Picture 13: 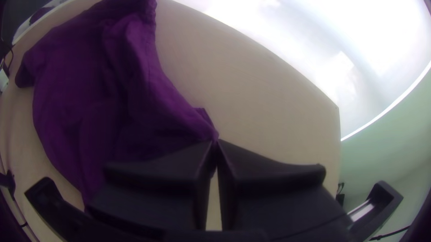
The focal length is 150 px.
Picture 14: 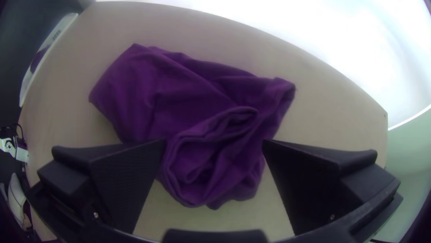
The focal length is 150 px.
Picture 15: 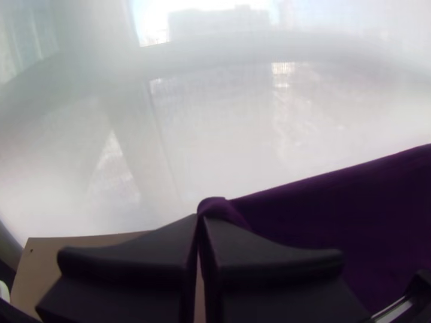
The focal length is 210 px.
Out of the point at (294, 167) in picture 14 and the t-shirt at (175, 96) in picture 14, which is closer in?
the point at (294, 167) in picture 14
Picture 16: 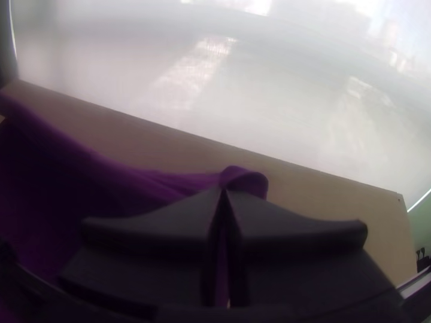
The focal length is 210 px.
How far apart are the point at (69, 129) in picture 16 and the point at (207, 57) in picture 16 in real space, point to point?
30.8 centimeters
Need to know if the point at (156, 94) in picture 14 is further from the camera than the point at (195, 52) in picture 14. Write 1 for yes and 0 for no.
0
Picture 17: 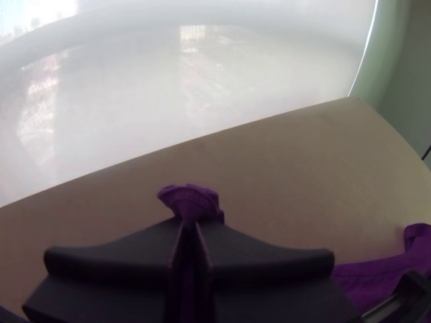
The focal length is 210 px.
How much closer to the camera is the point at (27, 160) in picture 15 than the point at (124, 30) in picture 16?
9.3 centimeters
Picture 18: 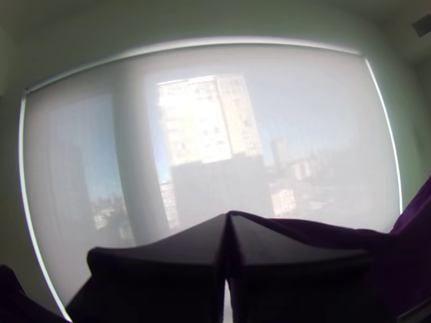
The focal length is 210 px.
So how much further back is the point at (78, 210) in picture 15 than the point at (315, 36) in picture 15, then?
10.9 centimeters
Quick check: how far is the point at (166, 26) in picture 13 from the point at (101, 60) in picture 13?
20.2 centimeters
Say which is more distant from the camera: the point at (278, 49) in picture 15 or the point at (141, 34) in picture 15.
the point at (278, 49) in picture 15
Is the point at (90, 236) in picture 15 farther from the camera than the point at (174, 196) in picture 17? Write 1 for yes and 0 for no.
1
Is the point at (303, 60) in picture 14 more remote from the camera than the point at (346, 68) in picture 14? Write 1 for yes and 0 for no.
0
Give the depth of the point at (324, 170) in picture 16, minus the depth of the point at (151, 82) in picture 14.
30.4 centimeters
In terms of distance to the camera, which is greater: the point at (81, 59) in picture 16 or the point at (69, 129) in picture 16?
the point at (81, 59) in picture 16
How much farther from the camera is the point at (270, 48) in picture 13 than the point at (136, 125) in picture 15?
26.6 centimeters
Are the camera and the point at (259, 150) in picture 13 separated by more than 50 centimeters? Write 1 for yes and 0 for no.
0
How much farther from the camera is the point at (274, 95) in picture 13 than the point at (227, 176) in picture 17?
7.0 centimeters
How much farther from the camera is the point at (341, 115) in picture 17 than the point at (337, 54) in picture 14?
10.2 centimeters
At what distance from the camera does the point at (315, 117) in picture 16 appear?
38.7 centimeters
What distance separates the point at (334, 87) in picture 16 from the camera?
33.0 centimeters
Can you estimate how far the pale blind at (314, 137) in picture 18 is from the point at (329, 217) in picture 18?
34.8 centimeters
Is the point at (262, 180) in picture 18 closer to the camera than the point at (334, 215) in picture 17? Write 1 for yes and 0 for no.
0
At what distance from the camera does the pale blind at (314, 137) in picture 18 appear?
77.4 centimeters
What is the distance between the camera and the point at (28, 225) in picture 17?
17.1 centimeters
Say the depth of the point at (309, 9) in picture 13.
38.0 centimeters
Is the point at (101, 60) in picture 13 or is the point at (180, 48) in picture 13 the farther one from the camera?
the point at (180, 48) in picture 13
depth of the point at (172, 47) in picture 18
71.0 centimeters
